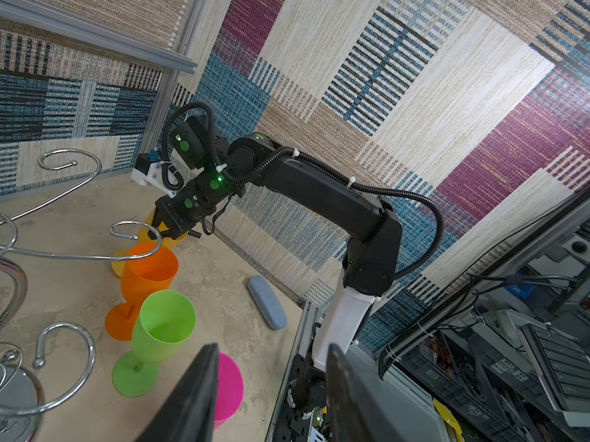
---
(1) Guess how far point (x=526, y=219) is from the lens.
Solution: 67.2 cm
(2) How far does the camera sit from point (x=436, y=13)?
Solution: 56.0 cm
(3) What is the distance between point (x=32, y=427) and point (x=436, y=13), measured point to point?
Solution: 95.5 cm
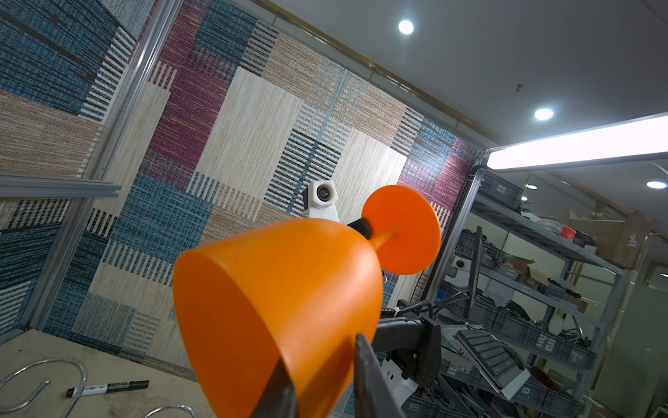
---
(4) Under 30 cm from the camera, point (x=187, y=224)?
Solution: No
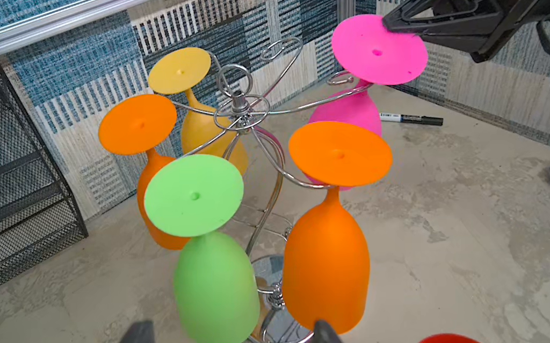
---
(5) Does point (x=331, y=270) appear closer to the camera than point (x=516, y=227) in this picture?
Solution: Yes
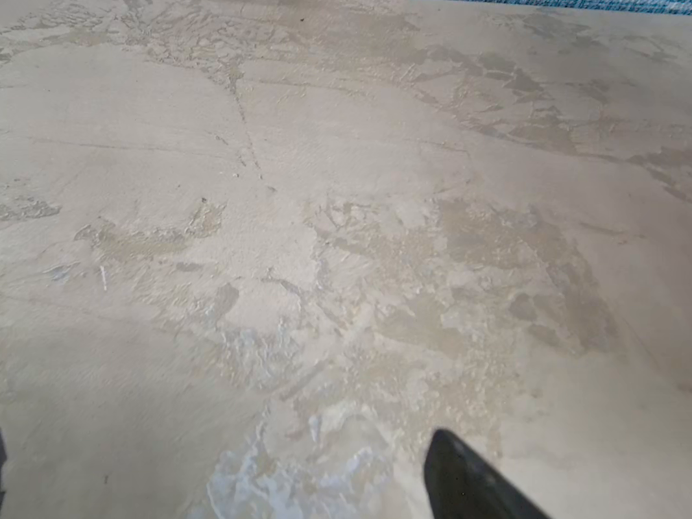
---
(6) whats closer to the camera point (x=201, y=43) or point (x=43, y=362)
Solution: Point (x=43, y=362)
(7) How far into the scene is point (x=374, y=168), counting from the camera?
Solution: 26.5 cm
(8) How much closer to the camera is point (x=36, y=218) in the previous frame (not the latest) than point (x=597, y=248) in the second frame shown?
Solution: 195.6 cm
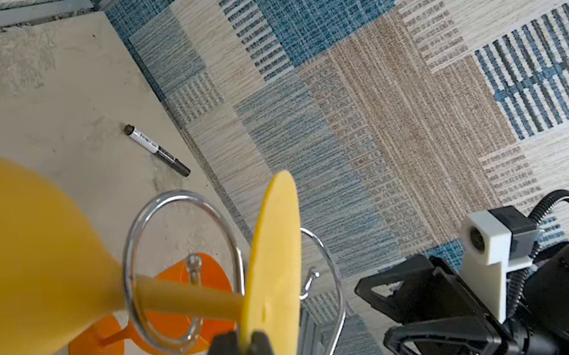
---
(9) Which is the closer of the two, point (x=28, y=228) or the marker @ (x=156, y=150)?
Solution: Point (x=28, y=228)
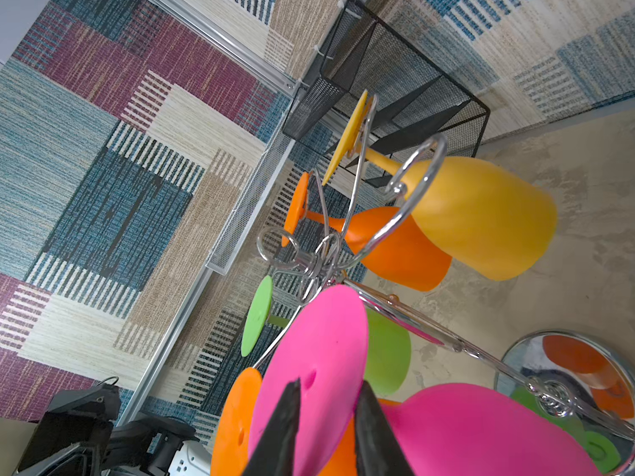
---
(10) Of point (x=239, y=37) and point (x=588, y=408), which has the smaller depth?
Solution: Point (x=588, y=408)
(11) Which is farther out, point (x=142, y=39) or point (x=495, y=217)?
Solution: Point (x=142, y=39)
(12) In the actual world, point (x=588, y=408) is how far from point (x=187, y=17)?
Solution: 99.0 cm
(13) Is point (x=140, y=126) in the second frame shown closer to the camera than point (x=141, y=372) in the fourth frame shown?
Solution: No
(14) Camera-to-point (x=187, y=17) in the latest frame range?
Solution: 70.9 cm
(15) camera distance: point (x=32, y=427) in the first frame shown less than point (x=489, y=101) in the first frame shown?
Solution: Yes
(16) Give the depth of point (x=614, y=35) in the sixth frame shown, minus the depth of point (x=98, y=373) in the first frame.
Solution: -5.4 cm
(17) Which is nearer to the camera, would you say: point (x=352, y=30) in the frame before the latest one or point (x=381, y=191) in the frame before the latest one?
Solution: Point (x=352, y=30) in the frame before the latest one
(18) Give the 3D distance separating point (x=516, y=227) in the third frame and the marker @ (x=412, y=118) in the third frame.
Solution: 28.8 cm
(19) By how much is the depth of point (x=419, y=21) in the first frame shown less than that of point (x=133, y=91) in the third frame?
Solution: 12.5 cm
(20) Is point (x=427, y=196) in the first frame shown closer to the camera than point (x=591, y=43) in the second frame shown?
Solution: Yes
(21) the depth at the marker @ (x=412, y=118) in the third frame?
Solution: 83.0 cm
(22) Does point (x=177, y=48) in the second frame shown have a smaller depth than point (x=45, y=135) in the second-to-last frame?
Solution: No
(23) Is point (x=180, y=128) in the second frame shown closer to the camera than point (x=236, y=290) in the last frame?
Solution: Yes
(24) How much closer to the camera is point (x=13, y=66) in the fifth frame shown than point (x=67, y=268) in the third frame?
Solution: 13.6 cm
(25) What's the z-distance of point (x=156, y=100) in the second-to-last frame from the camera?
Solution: 76.0 cm
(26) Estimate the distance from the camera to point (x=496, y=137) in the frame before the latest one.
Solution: 73.7 cm
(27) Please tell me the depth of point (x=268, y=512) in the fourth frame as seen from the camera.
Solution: 15.8 cm
